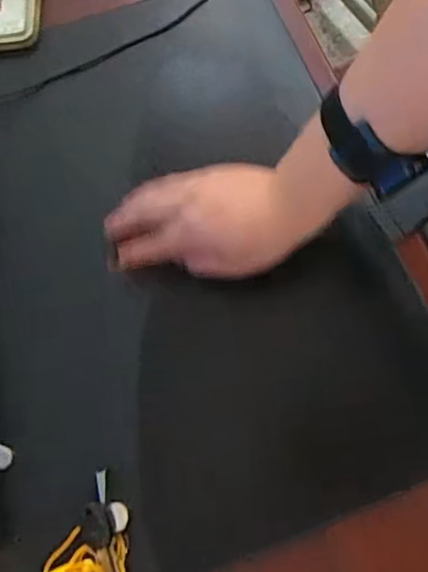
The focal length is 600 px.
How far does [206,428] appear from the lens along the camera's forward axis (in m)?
0.531

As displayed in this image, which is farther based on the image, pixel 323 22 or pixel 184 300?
pixel 323 22

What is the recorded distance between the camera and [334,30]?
1.385m

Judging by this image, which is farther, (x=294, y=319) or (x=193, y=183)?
(x=294, y=319)

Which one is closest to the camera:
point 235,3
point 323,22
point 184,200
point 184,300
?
point 184,200

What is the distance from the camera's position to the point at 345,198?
415mm

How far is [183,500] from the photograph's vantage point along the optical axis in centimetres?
50.1

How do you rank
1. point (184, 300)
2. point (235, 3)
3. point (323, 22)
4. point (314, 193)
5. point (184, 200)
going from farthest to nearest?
point (323, 22) > point (235, 3) > point (184, 300) > point (184, 200) > point (314, 193)

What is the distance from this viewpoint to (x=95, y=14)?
604mm

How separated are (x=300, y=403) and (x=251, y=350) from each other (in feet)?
0.207

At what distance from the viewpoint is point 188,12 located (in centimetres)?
59.8

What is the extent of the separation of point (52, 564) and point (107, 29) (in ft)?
1.549

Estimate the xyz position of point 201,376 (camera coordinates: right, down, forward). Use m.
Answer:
(-0.010, 0.077, 0.542)

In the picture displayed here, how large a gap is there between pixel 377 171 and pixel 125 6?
14.19 inches

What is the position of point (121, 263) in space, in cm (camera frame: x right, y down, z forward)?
(-7.5, -2.0, 50.6)

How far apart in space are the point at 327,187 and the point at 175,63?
0.916 feet

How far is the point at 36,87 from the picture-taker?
58.6 cm

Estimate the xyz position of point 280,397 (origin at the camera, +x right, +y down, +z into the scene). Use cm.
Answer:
(6.1, 9.7, 54.7)

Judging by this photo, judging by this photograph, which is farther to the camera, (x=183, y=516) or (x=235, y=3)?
(x=235, y=3)

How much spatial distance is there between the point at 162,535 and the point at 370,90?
0.355 meters

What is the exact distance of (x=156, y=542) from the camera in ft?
1.560

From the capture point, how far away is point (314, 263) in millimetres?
554

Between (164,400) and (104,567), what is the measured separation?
130 mm
